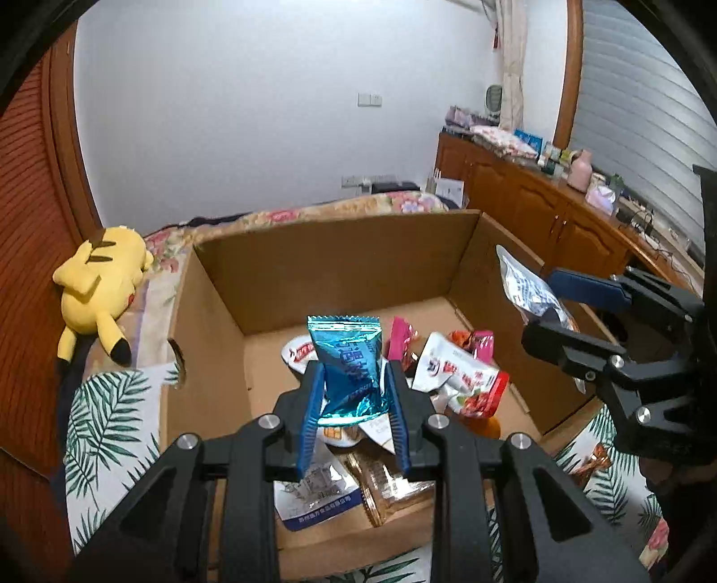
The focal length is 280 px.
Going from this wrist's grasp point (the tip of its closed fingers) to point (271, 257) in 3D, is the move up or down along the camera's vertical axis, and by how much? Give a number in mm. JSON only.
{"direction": "up", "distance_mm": 71}

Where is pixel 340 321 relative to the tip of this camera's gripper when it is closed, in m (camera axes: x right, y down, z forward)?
(-0.007, -0.023, 0.007)

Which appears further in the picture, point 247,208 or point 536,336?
point 247,208

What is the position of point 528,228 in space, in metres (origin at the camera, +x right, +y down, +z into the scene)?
(0.954, -0.386, 1.275)

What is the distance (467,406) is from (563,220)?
1.328 m

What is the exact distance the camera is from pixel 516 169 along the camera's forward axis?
4.027 ft

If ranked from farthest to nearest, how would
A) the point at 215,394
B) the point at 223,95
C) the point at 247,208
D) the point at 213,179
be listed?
the point at 247,208 → the point at 213,179 → the point at 223,95 → the point at 215,394

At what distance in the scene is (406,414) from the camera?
0.082m

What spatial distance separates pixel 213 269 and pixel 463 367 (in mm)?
242

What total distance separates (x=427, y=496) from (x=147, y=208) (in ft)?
6.686

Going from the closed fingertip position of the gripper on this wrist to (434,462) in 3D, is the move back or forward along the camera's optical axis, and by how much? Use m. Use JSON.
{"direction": "back", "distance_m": 0.066}

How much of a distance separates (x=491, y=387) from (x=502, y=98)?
78.33 inches

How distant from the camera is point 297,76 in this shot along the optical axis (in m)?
1.210

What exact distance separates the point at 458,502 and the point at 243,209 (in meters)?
1.947

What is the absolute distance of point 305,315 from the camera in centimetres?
29.5

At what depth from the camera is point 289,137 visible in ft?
4.853

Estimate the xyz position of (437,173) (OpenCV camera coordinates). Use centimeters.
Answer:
(63.5, -97.7, 194.2)

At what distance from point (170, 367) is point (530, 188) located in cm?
161.4

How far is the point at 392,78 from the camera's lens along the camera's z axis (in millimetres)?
1375

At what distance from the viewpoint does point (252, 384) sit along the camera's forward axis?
0.804 feet

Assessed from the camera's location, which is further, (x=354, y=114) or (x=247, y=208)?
(x=247, y=208)

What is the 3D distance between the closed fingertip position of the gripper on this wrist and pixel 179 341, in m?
0.106

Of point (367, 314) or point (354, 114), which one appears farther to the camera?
point (354, 114)

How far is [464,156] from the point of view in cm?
161.2

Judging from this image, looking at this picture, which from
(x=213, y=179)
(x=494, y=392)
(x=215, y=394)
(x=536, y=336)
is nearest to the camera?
(x=536, y=336)

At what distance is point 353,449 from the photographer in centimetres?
20.2

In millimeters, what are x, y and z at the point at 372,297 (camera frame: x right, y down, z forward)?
(18, 0, 310)
